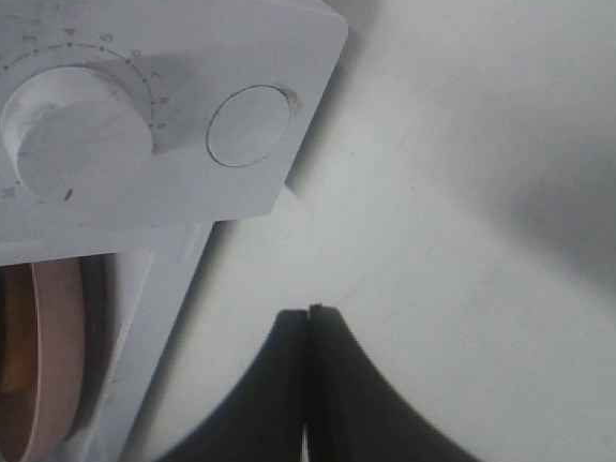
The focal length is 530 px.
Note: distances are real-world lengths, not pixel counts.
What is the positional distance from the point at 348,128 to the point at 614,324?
0.12 meters

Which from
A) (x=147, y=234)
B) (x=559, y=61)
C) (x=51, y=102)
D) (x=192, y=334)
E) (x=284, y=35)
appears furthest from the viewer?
(x=192, y=334)

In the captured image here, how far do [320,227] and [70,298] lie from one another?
0.15 metres

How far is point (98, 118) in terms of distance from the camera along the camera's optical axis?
0.14 metres

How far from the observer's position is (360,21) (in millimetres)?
212

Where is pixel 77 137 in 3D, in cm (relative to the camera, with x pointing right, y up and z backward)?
(-6.1, 2.5, -14.2)

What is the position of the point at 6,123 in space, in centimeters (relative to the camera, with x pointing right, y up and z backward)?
(-7.9, 2.8, -14.1)

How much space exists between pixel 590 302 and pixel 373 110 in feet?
0.34

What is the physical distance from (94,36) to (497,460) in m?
0.18

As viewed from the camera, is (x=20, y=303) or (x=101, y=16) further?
(x=20, y=303)

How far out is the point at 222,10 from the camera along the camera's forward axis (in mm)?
159

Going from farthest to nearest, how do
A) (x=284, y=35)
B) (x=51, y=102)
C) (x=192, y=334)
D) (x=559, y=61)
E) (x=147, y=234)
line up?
(x=192, y=334), (x=147, y=234), (x=284, y=35), (x=559, y=61), (x=51, y=102)

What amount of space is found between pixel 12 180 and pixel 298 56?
0.330ft

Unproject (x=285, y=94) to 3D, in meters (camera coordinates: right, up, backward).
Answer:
(-0.008, 0.050, -0.196)

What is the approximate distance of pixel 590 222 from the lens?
0.15m

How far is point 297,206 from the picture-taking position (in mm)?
250

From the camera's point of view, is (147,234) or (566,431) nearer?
(566,431)

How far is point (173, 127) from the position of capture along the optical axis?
17.7 centimetres

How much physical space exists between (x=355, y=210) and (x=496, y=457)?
4.02 inches

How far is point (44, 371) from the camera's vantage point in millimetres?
288

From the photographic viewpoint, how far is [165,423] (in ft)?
1.22

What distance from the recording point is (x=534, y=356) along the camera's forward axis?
171mm

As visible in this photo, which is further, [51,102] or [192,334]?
[192,334]
